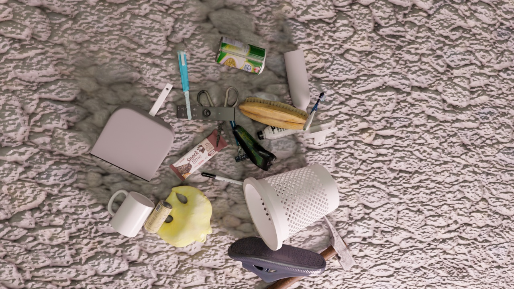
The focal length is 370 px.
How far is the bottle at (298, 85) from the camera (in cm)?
99.0
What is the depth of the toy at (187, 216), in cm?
97.6
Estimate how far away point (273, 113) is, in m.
0.947
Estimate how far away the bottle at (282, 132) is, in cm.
100.2
